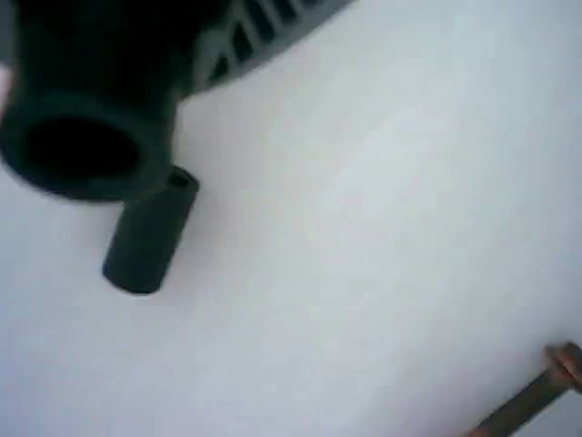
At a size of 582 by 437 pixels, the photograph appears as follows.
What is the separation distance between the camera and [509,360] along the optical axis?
0.23 meters

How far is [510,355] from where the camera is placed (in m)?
0.23

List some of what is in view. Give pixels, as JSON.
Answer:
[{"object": "held sleeve", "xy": [78, 150]}]

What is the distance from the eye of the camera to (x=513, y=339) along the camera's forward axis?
0.23m
